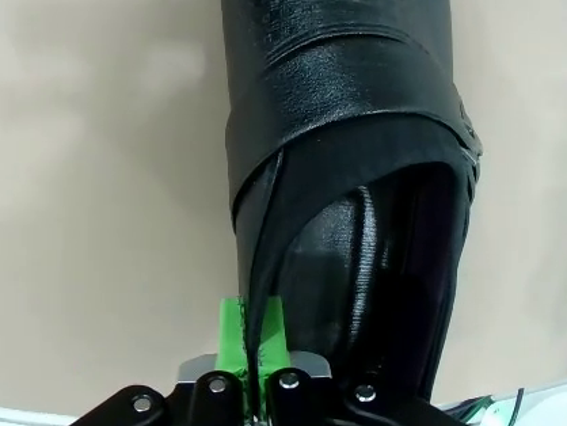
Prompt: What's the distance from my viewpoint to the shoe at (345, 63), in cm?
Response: Around 11.3 cm

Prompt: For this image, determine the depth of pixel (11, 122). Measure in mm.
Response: Around 173 mm

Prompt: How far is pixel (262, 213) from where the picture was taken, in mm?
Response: Around 116 mm

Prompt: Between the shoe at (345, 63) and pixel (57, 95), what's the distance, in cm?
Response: Around 11.9 cm

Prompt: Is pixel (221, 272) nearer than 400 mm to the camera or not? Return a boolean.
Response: True

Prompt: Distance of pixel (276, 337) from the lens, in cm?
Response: Around 12.5 cm

